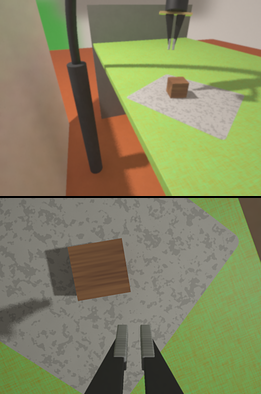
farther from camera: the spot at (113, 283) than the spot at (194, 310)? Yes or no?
no

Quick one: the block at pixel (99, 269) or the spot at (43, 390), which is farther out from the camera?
The spot at (43, 390).

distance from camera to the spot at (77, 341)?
That's 10.6 inches.

